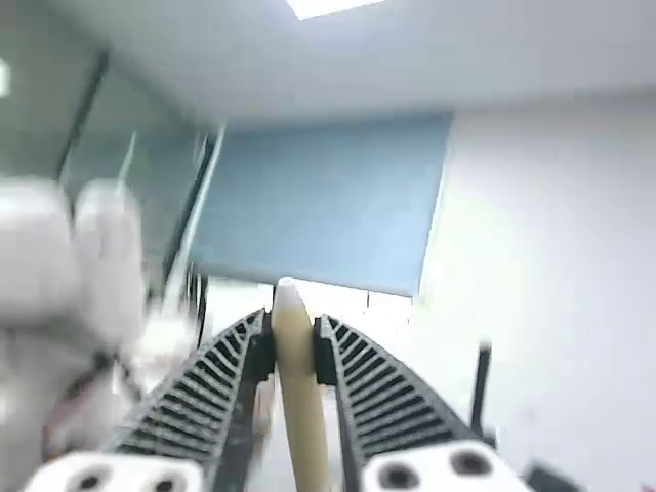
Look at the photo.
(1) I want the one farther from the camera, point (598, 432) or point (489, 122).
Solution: Point (489, 122)
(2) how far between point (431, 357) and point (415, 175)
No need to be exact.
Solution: 0.9 meters
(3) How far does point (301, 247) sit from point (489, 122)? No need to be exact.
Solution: 1.2 meters
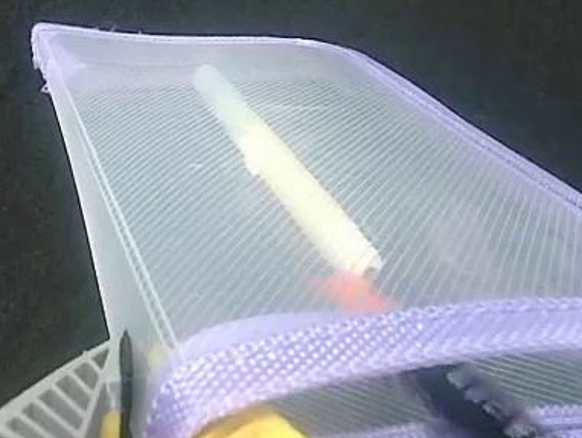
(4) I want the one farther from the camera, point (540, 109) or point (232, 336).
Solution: Point (540, 109)
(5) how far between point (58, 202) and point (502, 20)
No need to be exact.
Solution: 0.2 meters
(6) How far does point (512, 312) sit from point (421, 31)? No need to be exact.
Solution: 0.2 meters
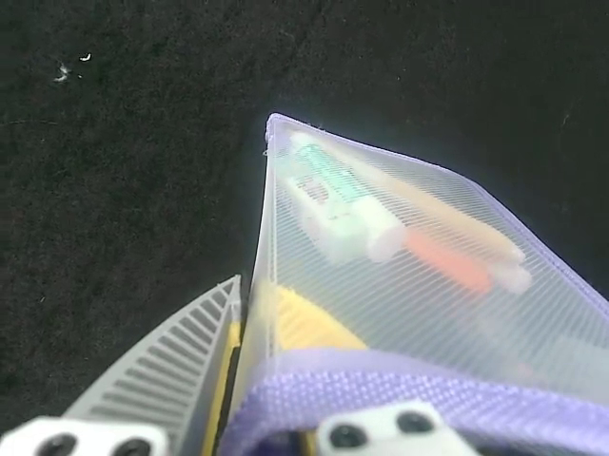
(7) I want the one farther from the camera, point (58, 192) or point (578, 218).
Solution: Point (578, 218)
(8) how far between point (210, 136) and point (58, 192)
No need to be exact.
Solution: 0.1 meters
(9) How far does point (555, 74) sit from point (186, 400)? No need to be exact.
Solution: 0.3 meters
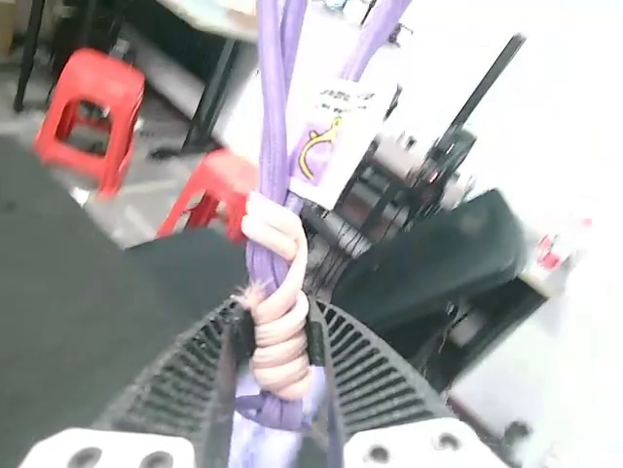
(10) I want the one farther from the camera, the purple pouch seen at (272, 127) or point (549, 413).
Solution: Point (549, 413)
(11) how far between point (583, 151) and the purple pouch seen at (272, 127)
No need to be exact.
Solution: 1.8 meters
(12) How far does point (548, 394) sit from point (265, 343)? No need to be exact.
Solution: 1.9 meters
